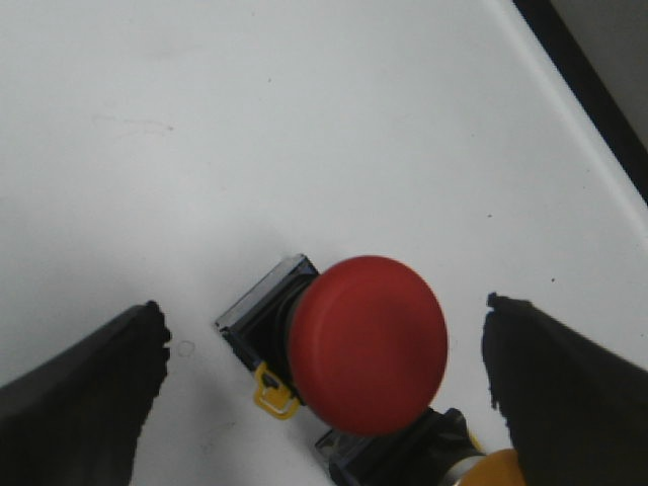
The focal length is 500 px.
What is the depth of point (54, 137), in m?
0.157
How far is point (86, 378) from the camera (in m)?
0.081
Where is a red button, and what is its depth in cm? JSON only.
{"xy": [368, 341], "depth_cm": 10.8}
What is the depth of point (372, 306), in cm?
10.9
